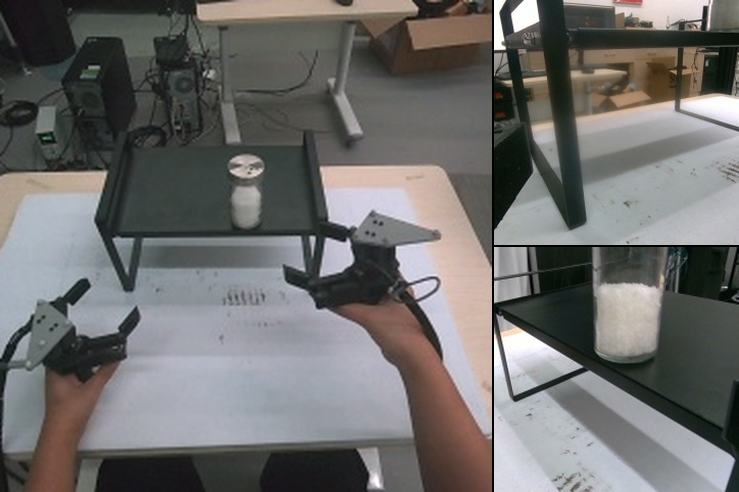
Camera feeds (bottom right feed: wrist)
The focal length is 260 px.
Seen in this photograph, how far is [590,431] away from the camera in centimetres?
33.8

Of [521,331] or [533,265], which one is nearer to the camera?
[521,331]

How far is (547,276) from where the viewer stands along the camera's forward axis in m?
2.061

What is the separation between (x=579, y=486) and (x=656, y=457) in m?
0.095

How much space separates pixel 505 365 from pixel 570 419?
0.397 ft

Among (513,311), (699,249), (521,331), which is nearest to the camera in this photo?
(513,311)

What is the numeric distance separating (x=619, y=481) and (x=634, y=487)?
16mm

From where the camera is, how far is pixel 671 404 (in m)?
0.153

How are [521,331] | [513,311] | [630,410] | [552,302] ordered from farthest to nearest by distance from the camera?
[521,331]
[630,410]
[552,302]
[513,311]

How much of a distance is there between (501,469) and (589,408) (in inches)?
5.79

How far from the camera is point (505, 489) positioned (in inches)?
10.10

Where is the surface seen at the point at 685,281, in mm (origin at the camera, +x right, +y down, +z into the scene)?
(586, -767, 2401)

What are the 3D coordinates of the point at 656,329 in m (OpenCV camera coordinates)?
(0.027, -0.027, 0.185)

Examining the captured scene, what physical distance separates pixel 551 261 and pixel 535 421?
78.51 inches

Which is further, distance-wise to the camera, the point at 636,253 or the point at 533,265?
the point at 533,265

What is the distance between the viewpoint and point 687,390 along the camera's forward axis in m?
0.162

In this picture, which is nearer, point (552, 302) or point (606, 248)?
point (606, 248)

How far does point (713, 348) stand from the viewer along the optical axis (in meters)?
0.213

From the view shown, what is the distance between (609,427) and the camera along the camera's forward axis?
34.6 cm

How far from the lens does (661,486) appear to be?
27.5cm

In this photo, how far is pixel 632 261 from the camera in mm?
155

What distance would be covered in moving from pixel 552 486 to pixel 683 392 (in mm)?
183

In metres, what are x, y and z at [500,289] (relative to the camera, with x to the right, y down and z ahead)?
(-0.812, -0.565, 1.735)
